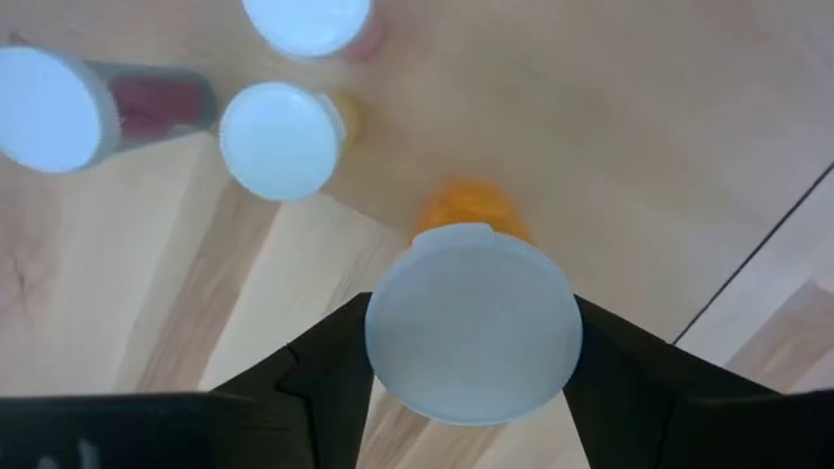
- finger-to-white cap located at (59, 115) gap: 4.0 inches
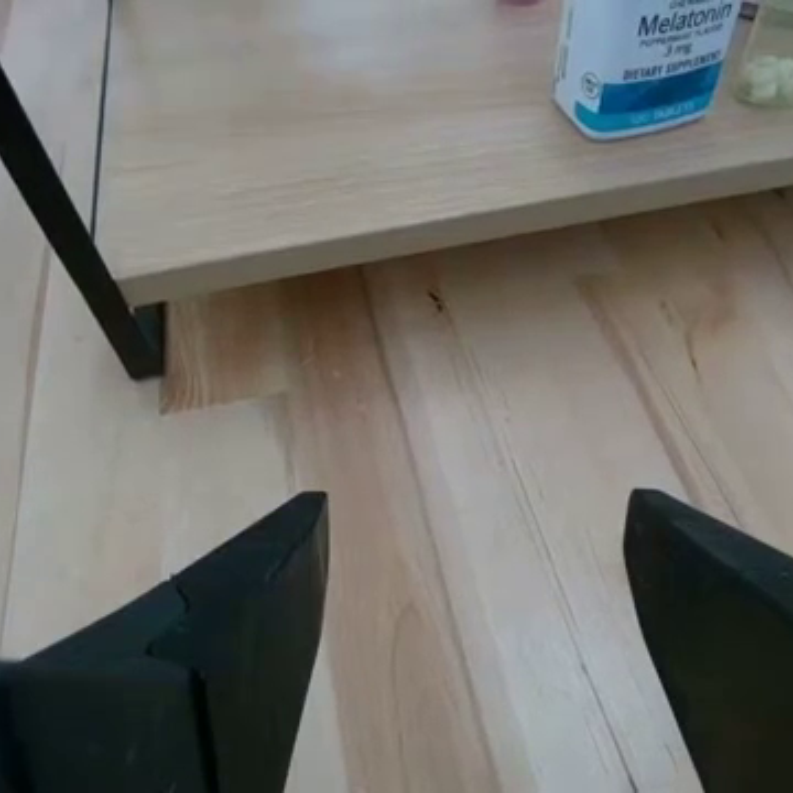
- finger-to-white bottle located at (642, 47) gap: 6.8 inches
